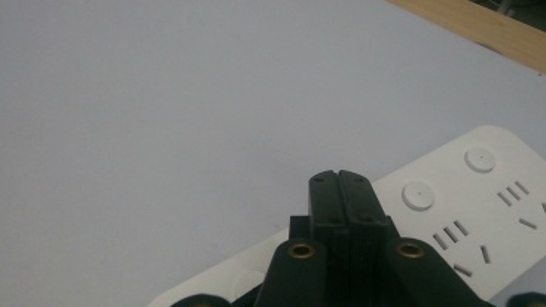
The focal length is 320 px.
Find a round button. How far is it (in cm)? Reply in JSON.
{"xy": [418, 197], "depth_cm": 14.6}
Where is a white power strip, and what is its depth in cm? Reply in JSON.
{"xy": [479, 200], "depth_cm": 14.9}
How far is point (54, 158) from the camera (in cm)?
18.7
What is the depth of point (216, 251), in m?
0.162
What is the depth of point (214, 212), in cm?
17.3
